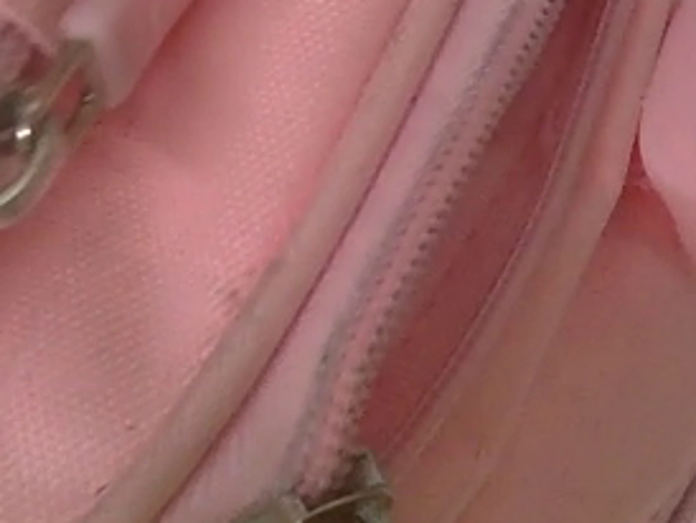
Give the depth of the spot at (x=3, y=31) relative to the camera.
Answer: 79 mm
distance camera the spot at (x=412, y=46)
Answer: 89 mm
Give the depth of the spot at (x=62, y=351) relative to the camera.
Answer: 90 mm
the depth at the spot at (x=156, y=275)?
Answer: 90 mm
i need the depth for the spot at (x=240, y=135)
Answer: 90 mm
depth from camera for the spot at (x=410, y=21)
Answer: 89 mm
